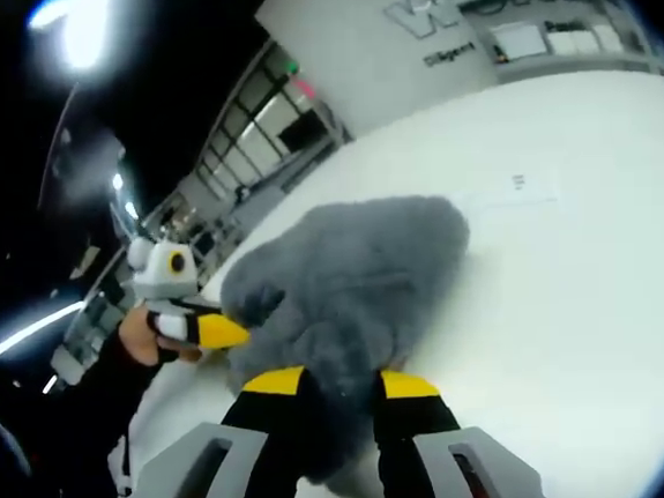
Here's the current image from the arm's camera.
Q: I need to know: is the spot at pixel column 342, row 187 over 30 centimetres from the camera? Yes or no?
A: Yes.
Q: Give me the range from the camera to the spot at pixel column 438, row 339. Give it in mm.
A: 130
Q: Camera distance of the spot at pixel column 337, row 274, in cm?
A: 13
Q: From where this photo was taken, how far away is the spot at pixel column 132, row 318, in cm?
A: 23
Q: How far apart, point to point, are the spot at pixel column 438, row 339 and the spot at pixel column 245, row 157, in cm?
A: 525
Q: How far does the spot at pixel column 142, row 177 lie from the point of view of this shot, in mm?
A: 3971
